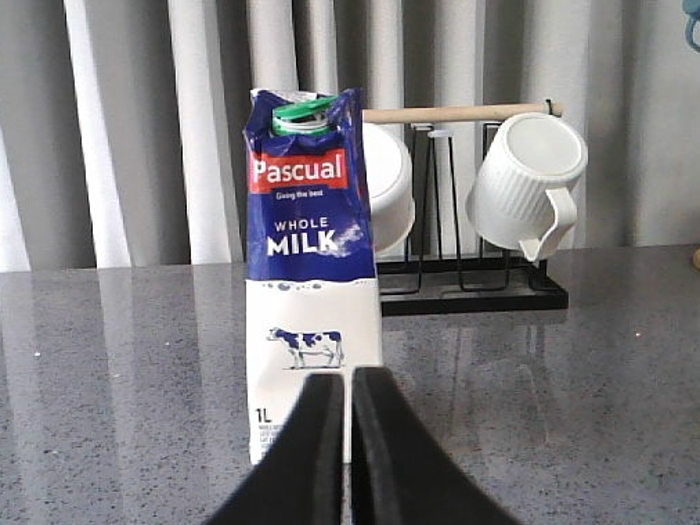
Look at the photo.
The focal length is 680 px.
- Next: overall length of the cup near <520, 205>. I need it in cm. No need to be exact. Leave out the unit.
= 12
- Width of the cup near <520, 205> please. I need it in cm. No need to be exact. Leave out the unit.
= 8
